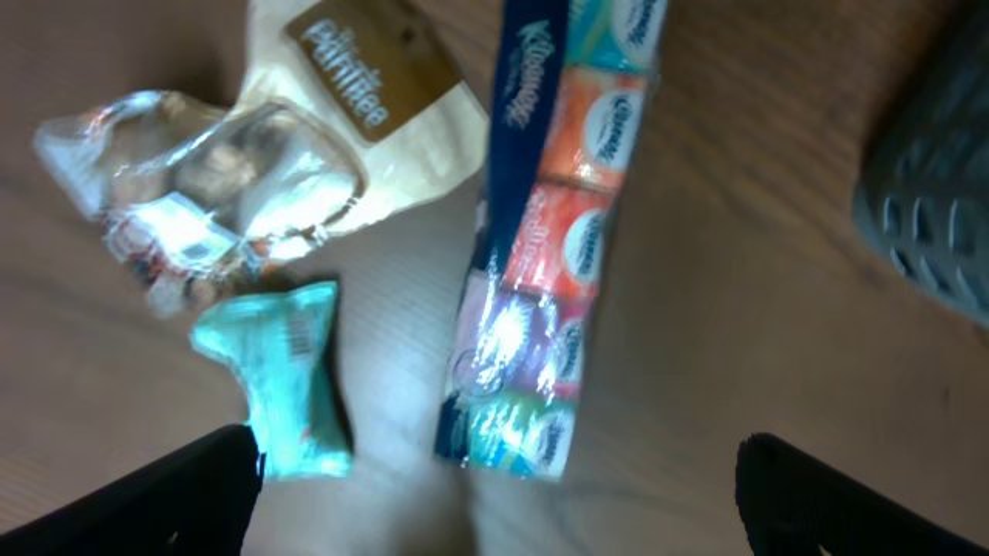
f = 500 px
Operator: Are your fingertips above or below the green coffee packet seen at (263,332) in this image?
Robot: Below.
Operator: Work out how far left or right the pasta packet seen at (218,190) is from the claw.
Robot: 150mm to the left.
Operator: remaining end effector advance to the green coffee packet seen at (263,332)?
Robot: 172mm.
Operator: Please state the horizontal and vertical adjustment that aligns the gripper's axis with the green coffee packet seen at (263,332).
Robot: 134mm to the left, 82mm down.
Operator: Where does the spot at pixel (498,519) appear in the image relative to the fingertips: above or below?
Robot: Below.
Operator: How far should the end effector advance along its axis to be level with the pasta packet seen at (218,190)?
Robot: 190mm.
